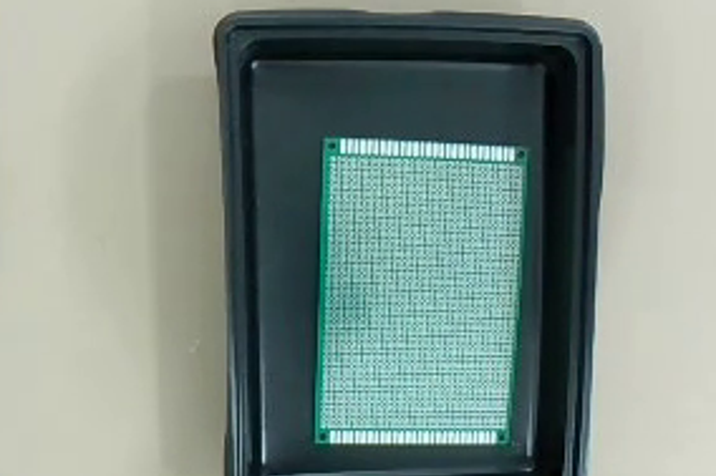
Find the true width of the green board near (422, 232). Tell me briefly. Answer: Edge to edge, the green board near (422, 232) spans 0.079 metres.
Distance between the green board near (422, 232) and the black tray near (306, 76) please
Answer in a sentence. Answer: The distance of the green board near (422, 232) from the black tray near (306, 76) is about 0.074 metres.
Checking: how far is the black tray from my camera right now? Answer in a sentence. Answer: The black tray has a depth from the camera of 0.327 metres.
How long is the green board near (422, 232) physically? Answer in a sentence. Answer: In real life, the green board near (422, 232) is about 0.119 metres long.
